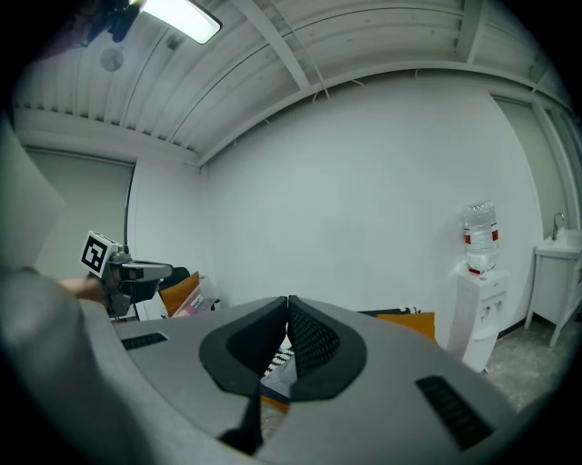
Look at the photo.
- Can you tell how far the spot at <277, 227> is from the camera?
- 52.2 inches
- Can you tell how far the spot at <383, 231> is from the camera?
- 35.7 inches
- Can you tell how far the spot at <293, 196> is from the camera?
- 49.7 inches
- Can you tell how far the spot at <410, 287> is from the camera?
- 30.9 inches
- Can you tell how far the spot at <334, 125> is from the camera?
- 42.7 inches
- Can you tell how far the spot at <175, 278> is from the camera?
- 51.7 inches
